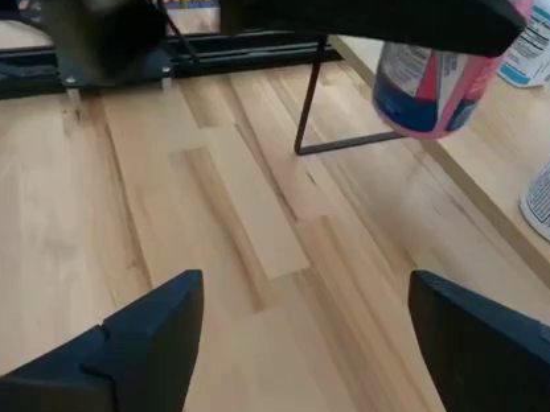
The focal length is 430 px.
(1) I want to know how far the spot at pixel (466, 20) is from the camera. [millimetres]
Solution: 108 mm
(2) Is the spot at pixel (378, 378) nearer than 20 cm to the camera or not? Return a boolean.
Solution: False
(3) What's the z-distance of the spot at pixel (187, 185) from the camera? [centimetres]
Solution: 42.4 cm
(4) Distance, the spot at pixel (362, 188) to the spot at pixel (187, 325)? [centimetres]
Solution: 38.5 cm
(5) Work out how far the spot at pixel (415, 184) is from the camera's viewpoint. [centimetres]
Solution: 47.2 cm
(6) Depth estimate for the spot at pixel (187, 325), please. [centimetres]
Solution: 8.9 cm
